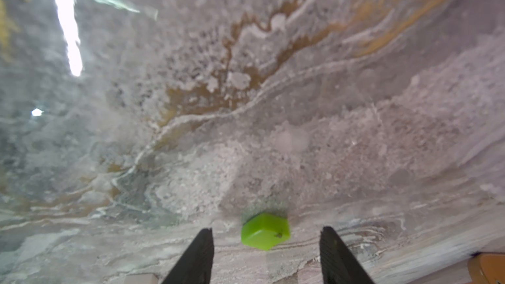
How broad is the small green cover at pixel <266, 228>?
roughly 2.3 centimeters
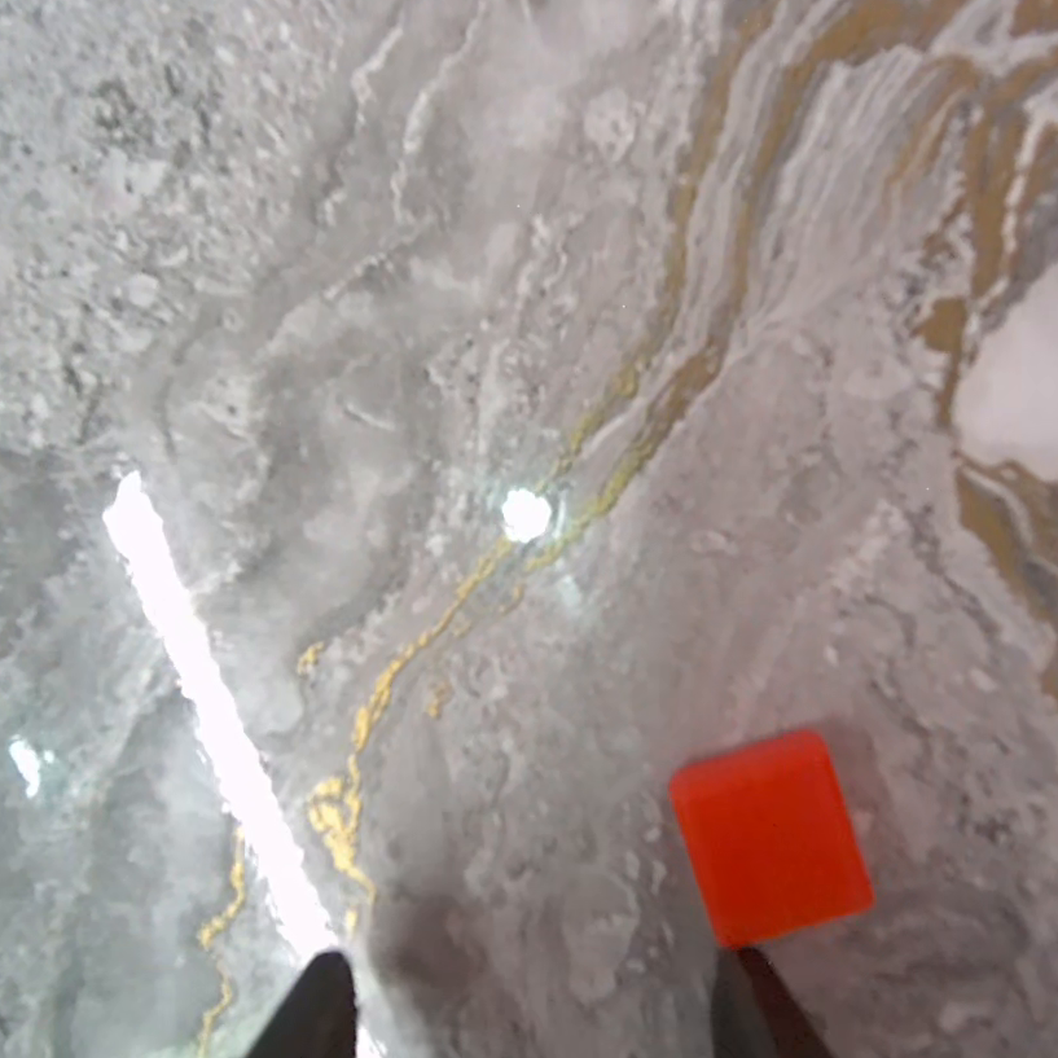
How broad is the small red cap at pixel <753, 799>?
roughly 1.7 centimeters
